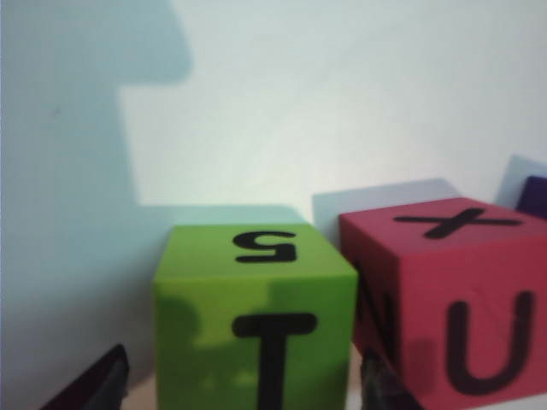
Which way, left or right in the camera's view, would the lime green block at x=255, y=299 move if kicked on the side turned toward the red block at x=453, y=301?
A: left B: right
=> A
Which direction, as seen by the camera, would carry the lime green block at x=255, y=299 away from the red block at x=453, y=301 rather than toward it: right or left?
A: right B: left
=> B
